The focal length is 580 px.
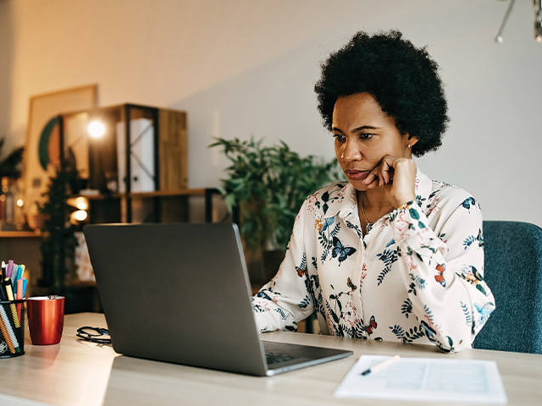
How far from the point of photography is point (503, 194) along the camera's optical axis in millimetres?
2195

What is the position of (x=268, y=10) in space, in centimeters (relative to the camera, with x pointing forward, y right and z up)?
(287, -1, 96)

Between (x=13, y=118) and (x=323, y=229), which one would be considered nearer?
(x=323, y=229)

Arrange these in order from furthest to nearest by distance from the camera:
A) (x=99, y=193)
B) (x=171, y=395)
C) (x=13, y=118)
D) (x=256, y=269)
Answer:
(x=13, y=118) → (x=99, y=193) → (x=256, y=269) → (x=171, y=395)

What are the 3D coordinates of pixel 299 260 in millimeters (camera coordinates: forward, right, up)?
(1534, 75, -152)

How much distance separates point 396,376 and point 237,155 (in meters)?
1.99

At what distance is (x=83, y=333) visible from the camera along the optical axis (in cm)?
126

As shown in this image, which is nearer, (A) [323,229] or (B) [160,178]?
(A) [323,229]

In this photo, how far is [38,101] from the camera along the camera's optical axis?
13.0ft

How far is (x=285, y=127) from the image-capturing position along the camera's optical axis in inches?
110

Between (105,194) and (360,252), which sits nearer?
(360,252)

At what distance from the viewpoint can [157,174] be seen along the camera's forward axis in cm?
307

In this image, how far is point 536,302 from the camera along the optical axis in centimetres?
135

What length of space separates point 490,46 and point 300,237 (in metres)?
1.23

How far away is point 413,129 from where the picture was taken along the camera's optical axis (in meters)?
1.47

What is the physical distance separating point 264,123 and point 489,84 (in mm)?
1097

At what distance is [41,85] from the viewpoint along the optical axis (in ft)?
13.0

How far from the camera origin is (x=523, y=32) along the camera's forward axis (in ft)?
7.04

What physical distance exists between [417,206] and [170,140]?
7.13 feet

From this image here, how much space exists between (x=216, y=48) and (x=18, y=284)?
2.22m

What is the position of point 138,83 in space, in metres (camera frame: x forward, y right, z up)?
(3.41, -0.79, 0.71)

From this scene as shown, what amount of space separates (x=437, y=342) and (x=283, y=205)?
4.57 feet

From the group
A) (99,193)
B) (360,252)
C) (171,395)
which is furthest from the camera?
(99,193)
